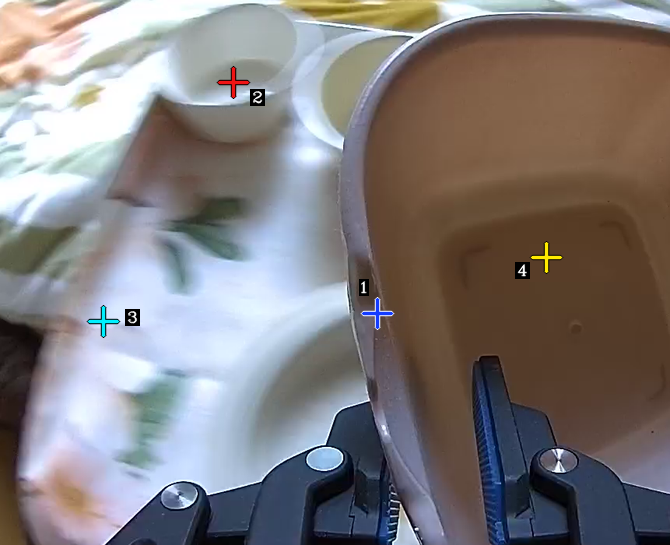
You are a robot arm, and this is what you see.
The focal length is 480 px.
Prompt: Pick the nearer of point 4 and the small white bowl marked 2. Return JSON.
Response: {"result": "point 4"}

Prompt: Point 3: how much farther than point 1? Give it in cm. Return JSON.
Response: {"result_cm": 19.0}

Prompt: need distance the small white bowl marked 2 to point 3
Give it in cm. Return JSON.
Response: {"result_cm": 19.8}

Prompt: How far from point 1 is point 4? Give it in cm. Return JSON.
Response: {"result_cm": 8.3}

